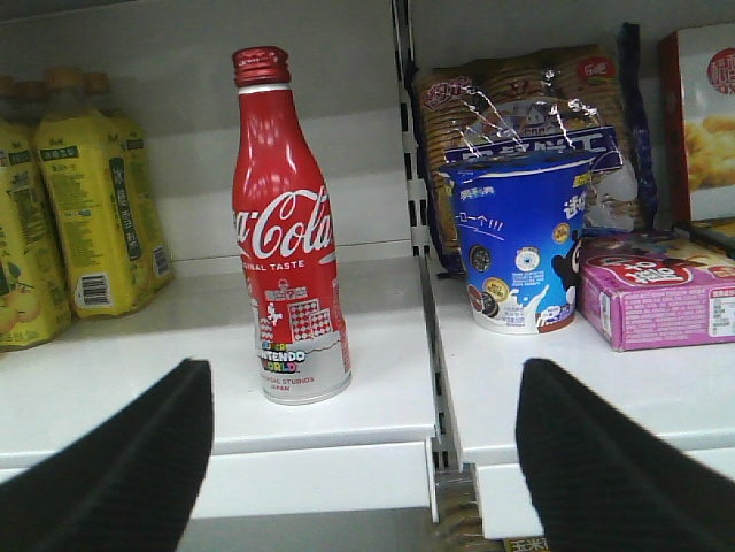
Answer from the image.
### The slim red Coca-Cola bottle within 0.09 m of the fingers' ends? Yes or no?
No

